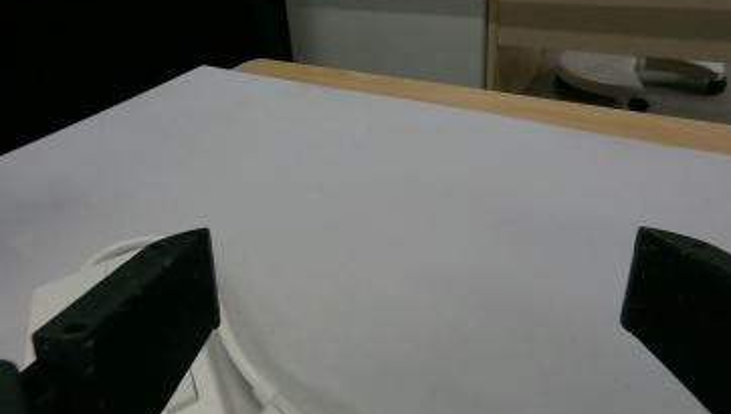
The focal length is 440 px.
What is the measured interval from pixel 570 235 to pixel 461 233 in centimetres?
7.0

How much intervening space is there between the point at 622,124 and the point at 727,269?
0.398 metres

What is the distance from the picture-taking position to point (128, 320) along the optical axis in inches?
2.61

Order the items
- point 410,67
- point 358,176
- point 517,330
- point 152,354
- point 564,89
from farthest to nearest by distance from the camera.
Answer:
point 564,89 → point 410,67 → point 358,176 → point 517,330 → point 152,354

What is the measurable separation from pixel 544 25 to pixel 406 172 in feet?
3.873

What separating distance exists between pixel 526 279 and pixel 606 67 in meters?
1.697

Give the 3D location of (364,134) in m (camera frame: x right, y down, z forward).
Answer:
(-0.001, -0.070, 0.424)

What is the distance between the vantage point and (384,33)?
1.508m

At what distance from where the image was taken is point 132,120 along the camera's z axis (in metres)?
0.525

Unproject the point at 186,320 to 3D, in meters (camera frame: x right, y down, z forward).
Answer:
(-0.033, 0.021, 0.081)

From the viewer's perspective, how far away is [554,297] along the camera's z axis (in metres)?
0.243

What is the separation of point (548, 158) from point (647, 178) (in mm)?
72

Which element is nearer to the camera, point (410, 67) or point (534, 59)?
point (410, 67)

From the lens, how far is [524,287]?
25.0 cm

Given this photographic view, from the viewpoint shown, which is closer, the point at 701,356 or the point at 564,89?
the point at 701,356

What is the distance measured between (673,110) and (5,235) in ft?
5.932

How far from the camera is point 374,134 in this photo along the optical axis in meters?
0.422

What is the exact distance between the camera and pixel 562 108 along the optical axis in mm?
450

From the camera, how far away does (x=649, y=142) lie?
13.94 inches

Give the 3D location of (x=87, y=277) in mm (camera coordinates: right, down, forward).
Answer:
(-170, 43, 271)

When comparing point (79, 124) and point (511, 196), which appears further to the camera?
point (79, 124)

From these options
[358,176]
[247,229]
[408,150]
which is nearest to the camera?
[247,229]

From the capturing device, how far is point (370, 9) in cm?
148.2
